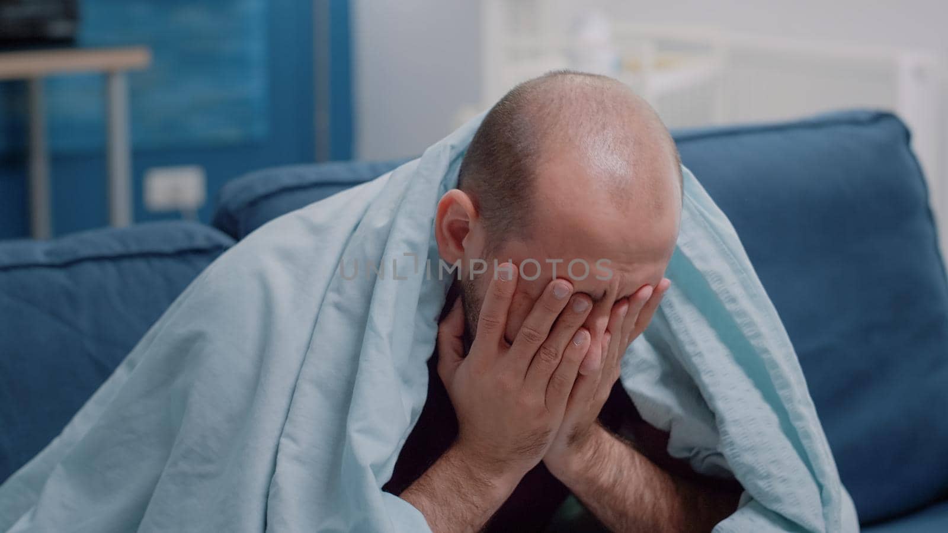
depth from camera for the man at (553, 318)
(Unit: feet) A rough figure will do.
Answer:
About 5 feet.
